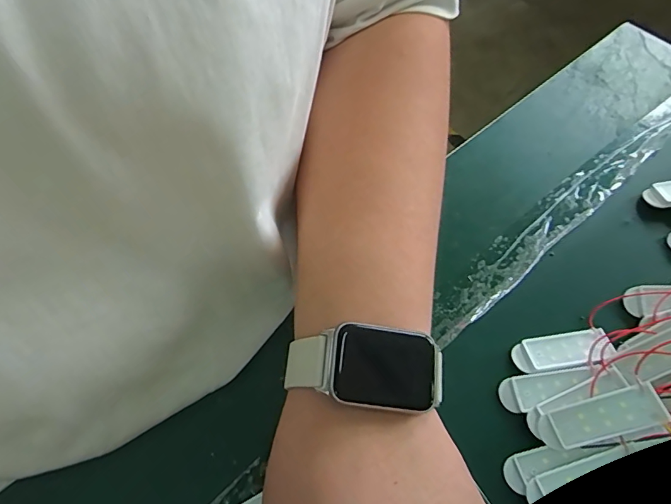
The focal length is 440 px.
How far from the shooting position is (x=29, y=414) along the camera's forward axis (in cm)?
20.4

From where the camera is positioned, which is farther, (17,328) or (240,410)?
(240,410)

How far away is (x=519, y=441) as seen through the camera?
0.25m

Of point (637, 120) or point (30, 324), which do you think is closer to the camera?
point (30, 324)

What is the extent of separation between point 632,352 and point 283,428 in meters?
0.20

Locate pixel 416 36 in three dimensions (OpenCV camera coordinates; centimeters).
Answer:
(4.2, -11.4, 23.7)

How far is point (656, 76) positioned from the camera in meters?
0.40

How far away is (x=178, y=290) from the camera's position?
21.2 centimetres

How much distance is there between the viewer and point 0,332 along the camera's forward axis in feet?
0.58

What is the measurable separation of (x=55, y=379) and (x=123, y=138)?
126 mm

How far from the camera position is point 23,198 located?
0.15 m

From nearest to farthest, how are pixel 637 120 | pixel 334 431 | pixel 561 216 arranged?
pixel 334 431, pixel 561 216, pixel 637 120

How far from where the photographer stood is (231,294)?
0.23 meters

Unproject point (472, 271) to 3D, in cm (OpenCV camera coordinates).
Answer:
(9.2, 1.3, 30.5)

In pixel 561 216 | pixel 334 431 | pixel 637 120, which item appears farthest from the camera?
pixel 637 120

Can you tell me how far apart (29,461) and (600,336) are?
0.33 m

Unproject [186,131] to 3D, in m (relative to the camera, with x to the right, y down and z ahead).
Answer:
(-0.050, -0.041, 0.147)

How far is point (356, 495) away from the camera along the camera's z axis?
16.0 cm

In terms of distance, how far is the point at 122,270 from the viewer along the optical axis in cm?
19.1

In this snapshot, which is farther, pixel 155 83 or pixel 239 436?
pixel 239 436

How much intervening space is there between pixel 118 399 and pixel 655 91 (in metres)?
0.47

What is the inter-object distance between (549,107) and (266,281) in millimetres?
296
